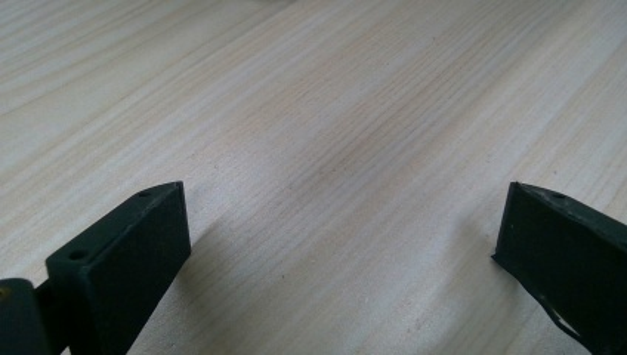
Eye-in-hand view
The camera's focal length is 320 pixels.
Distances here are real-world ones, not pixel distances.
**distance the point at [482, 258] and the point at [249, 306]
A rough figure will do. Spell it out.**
seventy-one millimetres

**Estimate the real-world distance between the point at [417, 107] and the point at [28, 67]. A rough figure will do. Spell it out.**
one hundred sixty-three millimetres

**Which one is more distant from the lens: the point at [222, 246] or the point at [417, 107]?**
the point at [417, 107]

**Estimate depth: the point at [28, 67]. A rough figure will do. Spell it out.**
one hundred thirty-six millimetres

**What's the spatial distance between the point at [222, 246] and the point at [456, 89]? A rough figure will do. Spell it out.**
one hundred four millimetres

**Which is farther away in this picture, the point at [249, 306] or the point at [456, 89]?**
the point at [456, 89]

